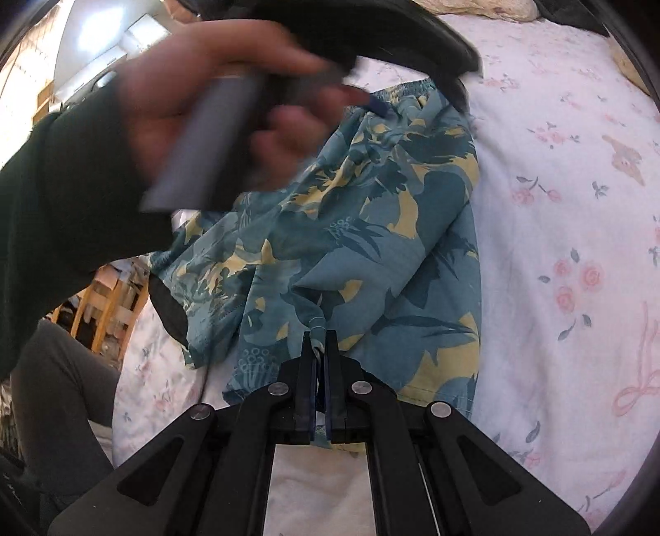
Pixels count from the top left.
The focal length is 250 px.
Prompt: In the actual world, the shorts at column 371, row 231 is how far from the point at column 229, row 332? Report lengths in inches. Leave out the unit. (Use absent if it's out of view.)
Response: 5.7

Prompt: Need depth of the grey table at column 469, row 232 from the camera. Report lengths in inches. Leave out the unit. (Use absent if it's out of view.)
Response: absent

Prompt: How far away from the viewer does the point at column 289, row 116 sit? Report lengths in inches. Leave out the unit.
Response: 3.6

